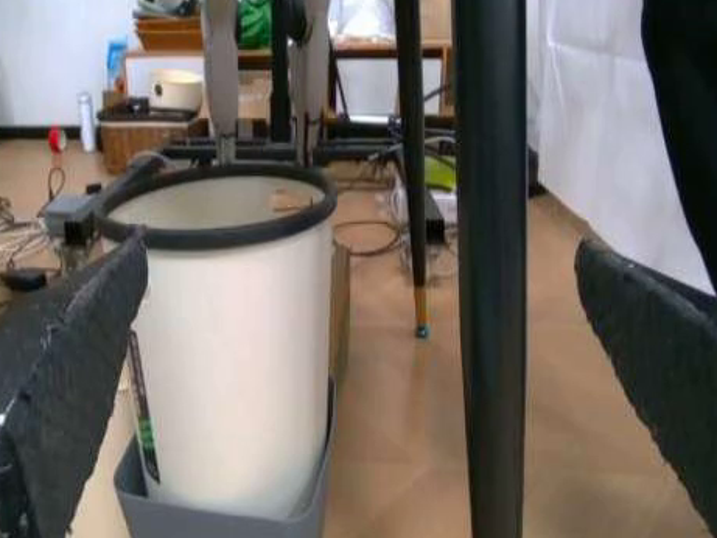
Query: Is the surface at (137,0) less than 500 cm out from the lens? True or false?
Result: true
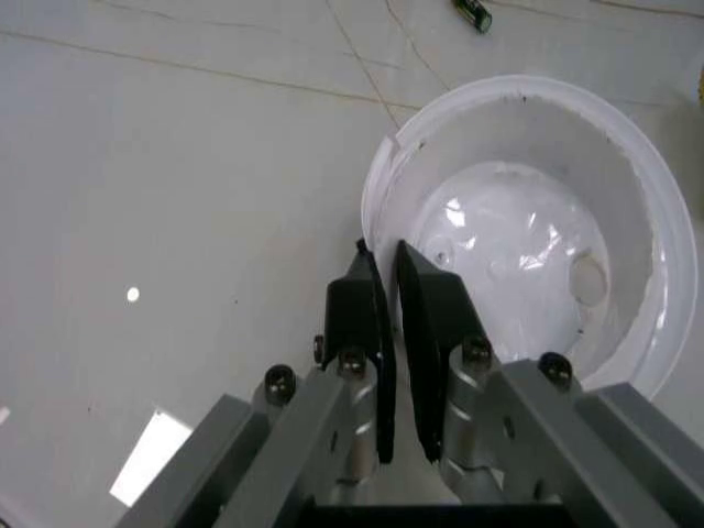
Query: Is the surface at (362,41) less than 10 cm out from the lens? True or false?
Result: false
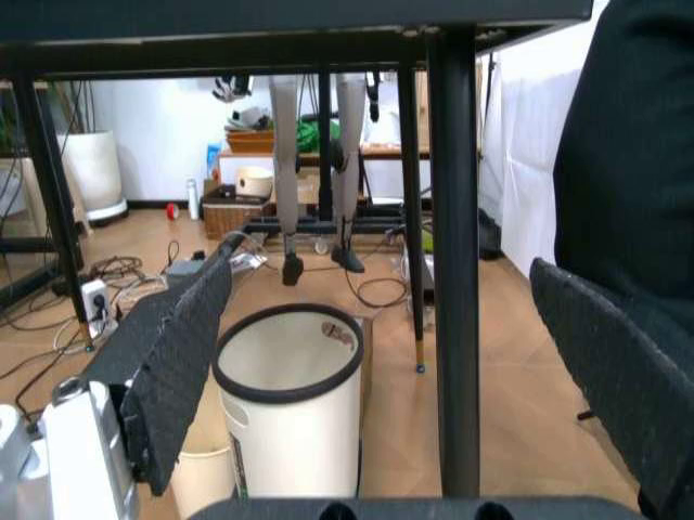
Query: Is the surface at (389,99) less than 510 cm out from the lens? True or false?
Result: true
